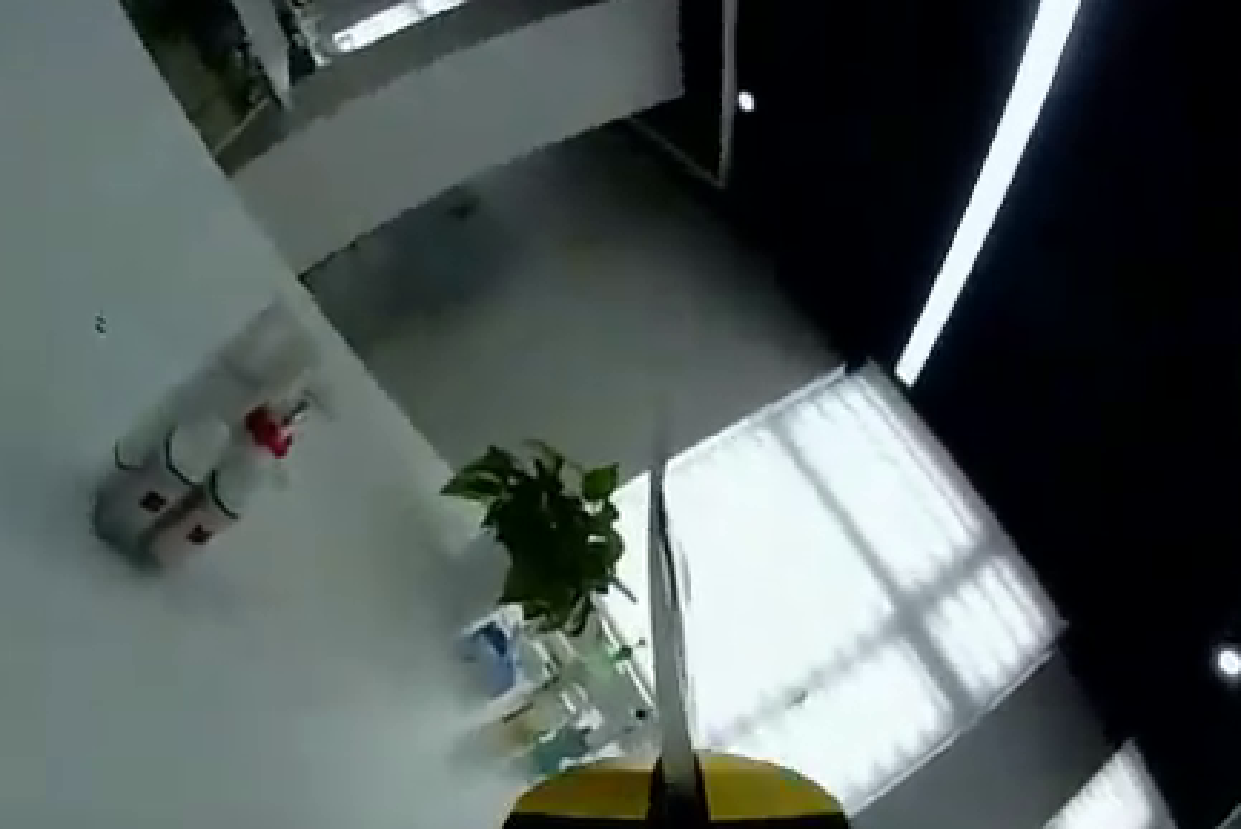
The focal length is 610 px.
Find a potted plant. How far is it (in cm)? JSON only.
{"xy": [548, 514], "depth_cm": 108.9}
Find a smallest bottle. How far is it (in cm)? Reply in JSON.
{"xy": [262, 443], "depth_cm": 31.9}
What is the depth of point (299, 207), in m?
2.15
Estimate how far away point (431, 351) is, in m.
2.89
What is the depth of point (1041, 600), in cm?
248.3
